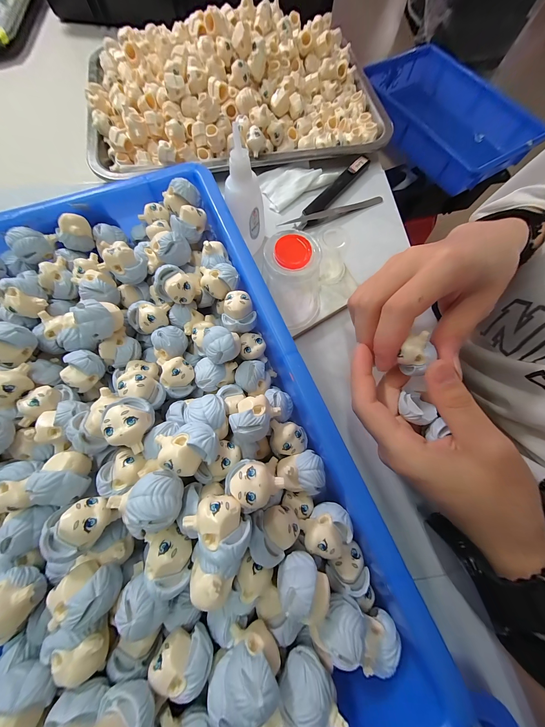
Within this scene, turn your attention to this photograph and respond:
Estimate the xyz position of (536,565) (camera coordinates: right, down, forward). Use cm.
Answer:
(12.8, 9.8, 11.2)

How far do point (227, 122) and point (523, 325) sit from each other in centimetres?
35.5

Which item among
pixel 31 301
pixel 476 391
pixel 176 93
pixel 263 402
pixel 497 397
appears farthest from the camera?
pixel 176 93

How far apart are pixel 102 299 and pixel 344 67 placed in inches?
15.95

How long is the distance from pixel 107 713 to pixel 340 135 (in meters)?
0.473

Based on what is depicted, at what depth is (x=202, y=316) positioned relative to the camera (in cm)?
17.8

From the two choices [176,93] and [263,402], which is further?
[176,93]

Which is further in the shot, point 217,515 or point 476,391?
point 476,391

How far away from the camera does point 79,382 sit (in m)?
0.153

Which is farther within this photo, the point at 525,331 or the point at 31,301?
the point at 525,331

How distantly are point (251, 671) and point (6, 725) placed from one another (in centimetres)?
10.0

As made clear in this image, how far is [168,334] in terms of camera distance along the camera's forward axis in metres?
0.158

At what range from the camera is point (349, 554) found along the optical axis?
129 mm

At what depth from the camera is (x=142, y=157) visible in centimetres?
25.0

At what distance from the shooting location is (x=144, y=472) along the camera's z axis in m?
0.116

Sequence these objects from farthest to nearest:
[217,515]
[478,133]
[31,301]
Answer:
1. [478,133]
2. [31,301]
3. [217,515]

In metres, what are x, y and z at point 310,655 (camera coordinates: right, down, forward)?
(0.018, 0.138, 0.109)

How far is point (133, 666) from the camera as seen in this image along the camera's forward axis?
0.113m

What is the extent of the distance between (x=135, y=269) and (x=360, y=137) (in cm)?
30.3

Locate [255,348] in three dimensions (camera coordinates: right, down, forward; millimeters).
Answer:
(-12, -11, 162)

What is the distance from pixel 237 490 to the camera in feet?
0.352

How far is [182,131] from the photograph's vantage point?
0.811 ft

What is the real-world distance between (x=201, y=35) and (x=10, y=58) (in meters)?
0.304
